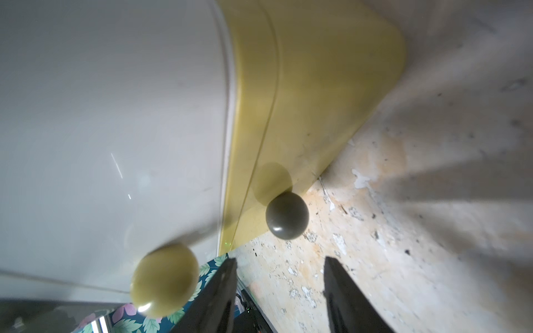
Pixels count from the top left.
Which is farther from the fingertips of the gripper in this image, the yellow knob @ column 164, row 280 or the white drawer @ column 115, row 86? -> white drawer
Hey, if the robot just pushed the gripper straight forward, would it end up within 0.03 m of the dark knob? -> Yes.
Does the dark knob @ column 286, row 215 lie closer to the camera than the white drawer @ column 115, row 86, or farther from it? -> farther
